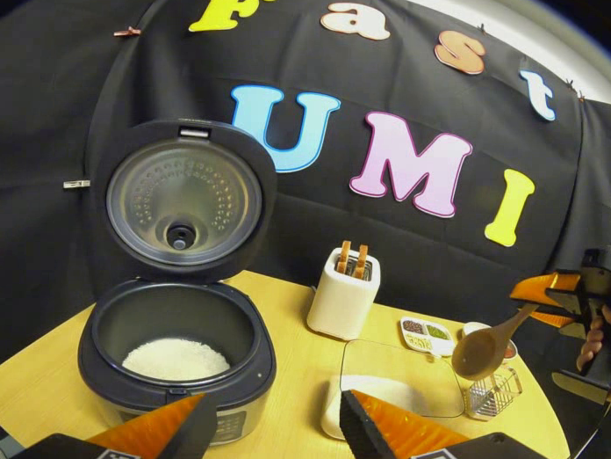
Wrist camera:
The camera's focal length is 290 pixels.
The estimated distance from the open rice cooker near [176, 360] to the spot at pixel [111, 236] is 223 millimeters.
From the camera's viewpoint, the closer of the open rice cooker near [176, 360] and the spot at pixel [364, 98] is the open rice cooker near [176, 360].
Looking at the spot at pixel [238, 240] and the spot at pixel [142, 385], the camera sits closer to the spot at pixel [142, 385].
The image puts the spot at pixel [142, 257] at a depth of 353 millimeters.
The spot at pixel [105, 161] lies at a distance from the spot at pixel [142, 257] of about 170 millimeters.
